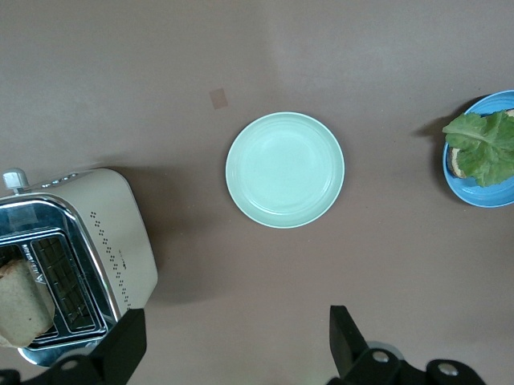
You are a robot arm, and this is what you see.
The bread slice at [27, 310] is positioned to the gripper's left.
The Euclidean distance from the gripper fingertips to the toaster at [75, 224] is 30 centimeters.
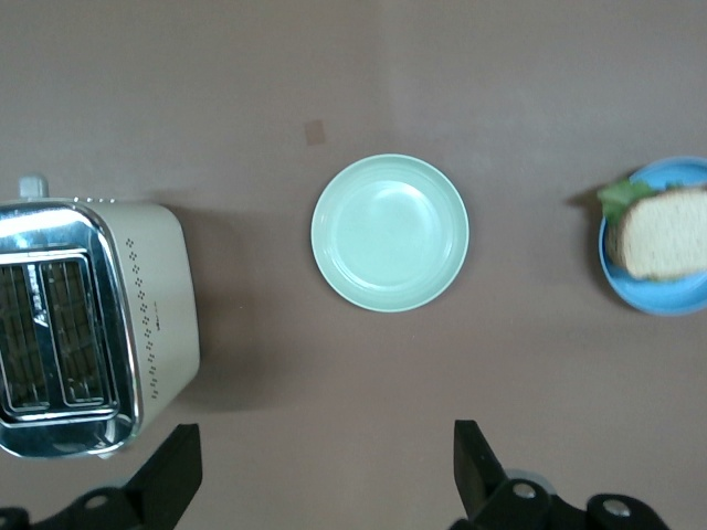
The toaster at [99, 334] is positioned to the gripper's left.
